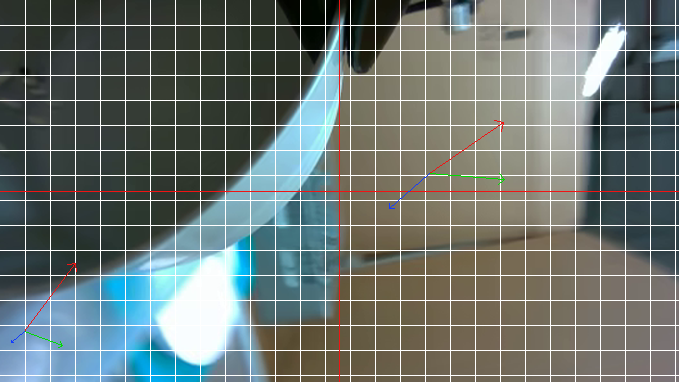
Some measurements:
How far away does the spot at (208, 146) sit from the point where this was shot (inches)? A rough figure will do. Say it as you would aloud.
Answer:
five inches
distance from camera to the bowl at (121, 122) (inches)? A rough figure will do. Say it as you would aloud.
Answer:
five inches
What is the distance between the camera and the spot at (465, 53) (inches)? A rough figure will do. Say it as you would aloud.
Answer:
forty-four inches
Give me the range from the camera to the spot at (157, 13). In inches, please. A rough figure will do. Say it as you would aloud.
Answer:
six inches
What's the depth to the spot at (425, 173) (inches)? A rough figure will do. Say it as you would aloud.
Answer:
forty-seven inches
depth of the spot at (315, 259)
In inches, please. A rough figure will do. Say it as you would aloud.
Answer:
twenty-five inches
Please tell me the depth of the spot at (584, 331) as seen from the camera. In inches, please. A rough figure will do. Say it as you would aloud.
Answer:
twenty-five inches
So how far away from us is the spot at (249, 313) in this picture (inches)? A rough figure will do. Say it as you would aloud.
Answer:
twenty-four inches
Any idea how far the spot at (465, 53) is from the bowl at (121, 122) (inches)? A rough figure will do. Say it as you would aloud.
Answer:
forty-four inches
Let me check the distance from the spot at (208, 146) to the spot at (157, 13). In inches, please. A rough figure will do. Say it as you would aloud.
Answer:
two inches
